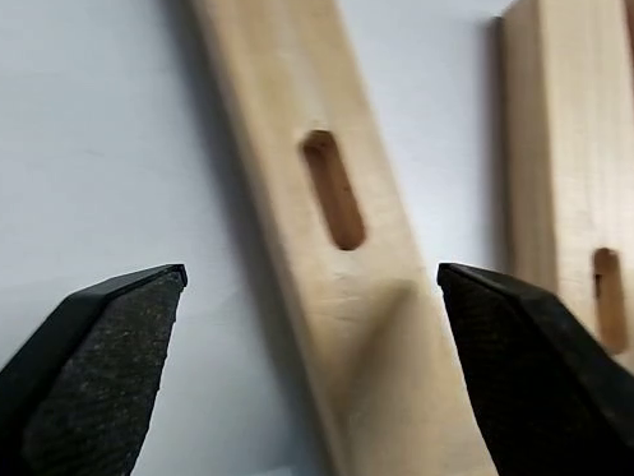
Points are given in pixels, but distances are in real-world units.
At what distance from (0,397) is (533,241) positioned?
14.5cm

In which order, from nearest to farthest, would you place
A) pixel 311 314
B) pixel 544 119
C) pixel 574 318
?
pixel 574 318
pixel 311 314
pixel 544 119

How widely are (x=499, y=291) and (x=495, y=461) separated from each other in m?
0.03

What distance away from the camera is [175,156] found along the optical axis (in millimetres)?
121

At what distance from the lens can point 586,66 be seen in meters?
0.14

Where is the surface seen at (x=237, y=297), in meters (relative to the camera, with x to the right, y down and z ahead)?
(-0.024, 0.019, 0.117)

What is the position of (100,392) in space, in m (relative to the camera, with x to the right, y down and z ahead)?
(-0.035, 0.025, 0.061)

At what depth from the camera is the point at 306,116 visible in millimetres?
111

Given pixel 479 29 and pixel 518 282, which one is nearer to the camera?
pixel 518 282

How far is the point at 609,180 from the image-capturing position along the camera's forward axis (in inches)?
5.24

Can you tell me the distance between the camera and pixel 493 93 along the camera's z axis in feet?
0.51

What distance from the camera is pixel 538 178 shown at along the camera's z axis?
13.5 cm

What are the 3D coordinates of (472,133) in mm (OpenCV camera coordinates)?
(58, -39, 149)

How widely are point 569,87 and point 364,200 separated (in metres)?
0.09

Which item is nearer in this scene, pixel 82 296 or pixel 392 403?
pixel 82 296

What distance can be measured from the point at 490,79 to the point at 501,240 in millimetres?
63

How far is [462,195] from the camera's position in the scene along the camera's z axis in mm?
143

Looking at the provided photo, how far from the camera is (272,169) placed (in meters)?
0.10

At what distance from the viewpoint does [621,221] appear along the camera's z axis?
5.18 inches

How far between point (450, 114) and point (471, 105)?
0.033 ft

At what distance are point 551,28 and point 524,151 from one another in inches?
1.67

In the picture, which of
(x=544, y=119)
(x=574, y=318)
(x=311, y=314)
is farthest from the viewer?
(x=544, y=119)
